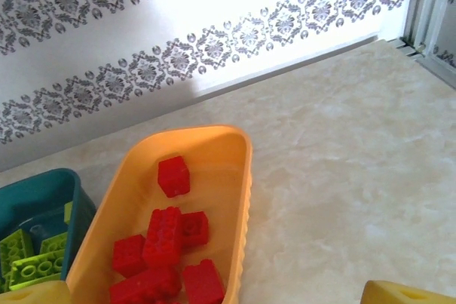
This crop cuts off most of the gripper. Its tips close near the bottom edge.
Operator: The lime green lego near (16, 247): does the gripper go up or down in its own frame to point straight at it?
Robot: It's down in the gripper's frame.
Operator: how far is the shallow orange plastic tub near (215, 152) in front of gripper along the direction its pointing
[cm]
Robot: Around 29.4 centimetres to go.
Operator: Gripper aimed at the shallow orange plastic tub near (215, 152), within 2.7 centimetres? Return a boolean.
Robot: False
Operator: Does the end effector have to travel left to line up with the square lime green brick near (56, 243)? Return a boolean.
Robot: True
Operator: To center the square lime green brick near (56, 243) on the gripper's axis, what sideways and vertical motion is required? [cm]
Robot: You'd move 20.6 centimetres left and 16.4 centimetres down.
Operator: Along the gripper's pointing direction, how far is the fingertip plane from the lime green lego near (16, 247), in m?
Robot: 0.241 metres along the approach axis.
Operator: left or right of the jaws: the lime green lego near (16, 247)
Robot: Should be left.
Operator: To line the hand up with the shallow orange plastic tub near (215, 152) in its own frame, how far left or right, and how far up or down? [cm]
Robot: Move 0.2 centimetres right and 5.8 centimetres down.
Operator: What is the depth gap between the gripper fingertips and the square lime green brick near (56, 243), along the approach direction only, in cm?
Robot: 24.5 centimetres from the fingertips.
